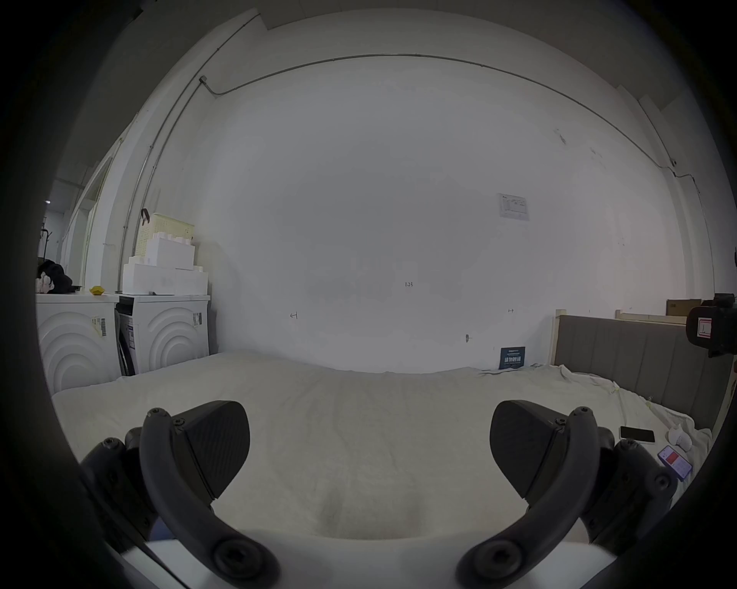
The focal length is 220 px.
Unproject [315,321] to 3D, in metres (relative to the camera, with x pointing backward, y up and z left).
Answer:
(-1.187, -0.145, 0.301)

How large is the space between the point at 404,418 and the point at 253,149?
6.293 ft

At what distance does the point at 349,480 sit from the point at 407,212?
1.194m

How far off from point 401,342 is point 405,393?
1.205 ft

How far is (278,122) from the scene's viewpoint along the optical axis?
4.105ft

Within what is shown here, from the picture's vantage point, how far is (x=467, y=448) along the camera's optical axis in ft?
1.382

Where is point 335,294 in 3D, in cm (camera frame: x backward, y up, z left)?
(-117.8, 0.6, 18.3)

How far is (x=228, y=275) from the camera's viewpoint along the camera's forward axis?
1263 mm

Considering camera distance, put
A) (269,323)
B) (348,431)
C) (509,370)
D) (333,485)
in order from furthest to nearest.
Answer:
(269,323) → (509,370) → (348,431) → (333,485)

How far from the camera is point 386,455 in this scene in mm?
421

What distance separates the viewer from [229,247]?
1.267 metres

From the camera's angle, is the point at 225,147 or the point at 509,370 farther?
the point at 225,147

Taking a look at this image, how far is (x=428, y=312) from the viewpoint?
1126 millimetres

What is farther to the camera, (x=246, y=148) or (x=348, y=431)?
(x=246, y=148)

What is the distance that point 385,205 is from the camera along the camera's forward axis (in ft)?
3.799

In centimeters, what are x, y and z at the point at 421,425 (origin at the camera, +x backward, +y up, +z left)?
(-55.1, -38.0, -15.2)

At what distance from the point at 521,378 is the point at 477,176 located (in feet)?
3.818

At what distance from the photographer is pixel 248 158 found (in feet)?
4.165

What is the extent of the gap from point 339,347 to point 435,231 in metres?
0.827

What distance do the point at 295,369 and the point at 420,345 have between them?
0.658 metres

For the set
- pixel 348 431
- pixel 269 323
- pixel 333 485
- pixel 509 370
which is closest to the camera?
pixel 333 485

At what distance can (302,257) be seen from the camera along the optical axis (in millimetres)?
1204

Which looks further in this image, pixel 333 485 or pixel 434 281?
pixel 434 281
